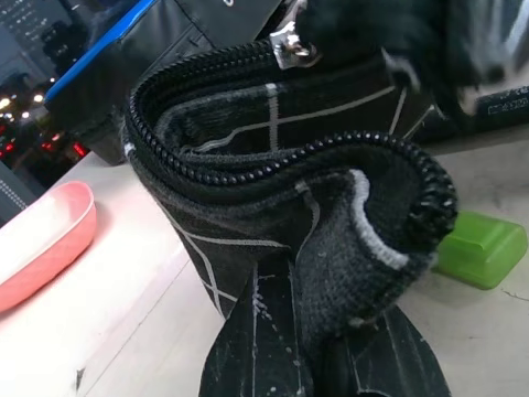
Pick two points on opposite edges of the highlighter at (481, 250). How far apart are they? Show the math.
Actual size ≈ 2.6 cm
Edges: (469, 283), (494, 219)
Apparent size = √((494 − 469)² + (283 − 219)²) = 69 px
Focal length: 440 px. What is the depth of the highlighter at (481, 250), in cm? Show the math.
Depth = focal length × actual size ÷ apparent size = 440 × 2.6 ÷ 69 = 16.6 cm
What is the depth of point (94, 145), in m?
0.500
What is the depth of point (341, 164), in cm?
6.9
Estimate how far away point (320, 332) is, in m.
0.064
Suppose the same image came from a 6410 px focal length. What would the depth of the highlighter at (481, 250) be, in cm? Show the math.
Depth = focal length × actual size ÷ apparent size = 6410 × 2.6 ÷ 69 = 241.5 cm
